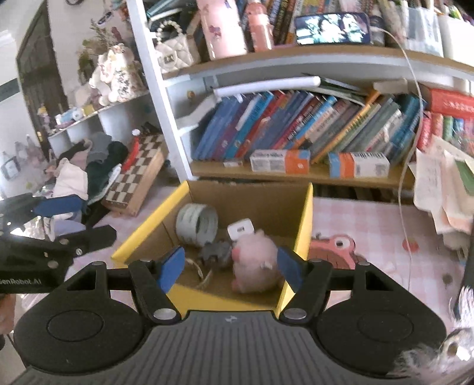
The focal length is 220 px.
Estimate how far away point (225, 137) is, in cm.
60.0
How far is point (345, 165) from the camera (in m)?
0.43
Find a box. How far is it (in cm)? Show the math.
Location: (264, 160)
Endpoints: (250, 161), (309, 161)
Size in the image = 309 - 250 = 59 px
Physical size ≈ 14.4 cm
Depth = focal length · physical size / size in the image = 220 · 14.4 / 59 = 53.7 cm
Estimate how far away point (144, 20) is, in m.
0.39
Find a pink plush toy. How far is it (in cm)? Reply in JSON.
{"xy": [254, 251], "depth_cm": 28.6}
